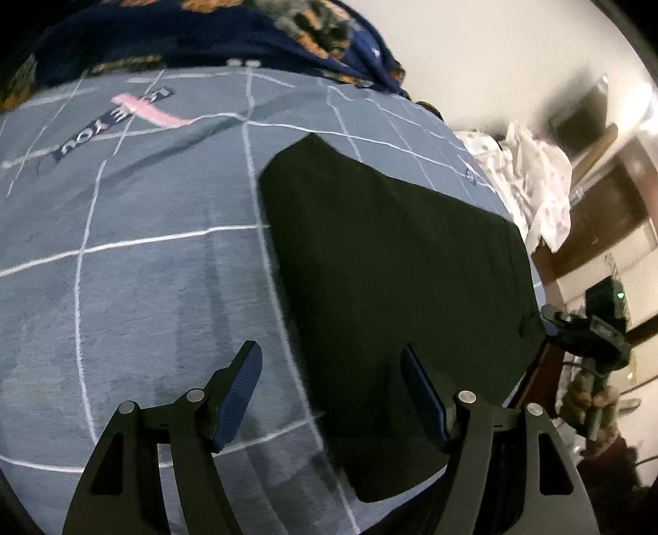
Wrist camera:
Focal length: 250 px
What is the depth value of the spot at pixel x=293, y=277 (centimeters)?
The spot at pixel x=293, y=277 appears at a camera distance of 14.9 cm.
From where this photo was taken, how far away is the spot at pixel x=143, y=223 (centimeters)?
The camera sees the spot at pixel x=143, y=223 at a depth of 12.4 cm.
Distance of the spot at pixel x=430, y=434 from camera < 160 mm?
Yes.
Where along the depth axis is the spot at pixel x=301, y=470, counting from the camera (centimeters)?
From where the picture was taken, the spot at pixel x=301, y=470 is about 10.9 cm away.
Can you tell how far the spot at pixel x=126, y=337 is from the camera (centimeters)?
Measured from the camera, the spot at pixel x=126, y=337 is 9.8 cm away.
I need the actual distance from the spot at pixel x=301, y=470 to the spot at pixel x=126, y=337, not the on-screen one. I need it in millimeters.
The spot at pixel x=301, y=470 and the spot at pixel x=126, y=337 sit about 118 mm from each other.
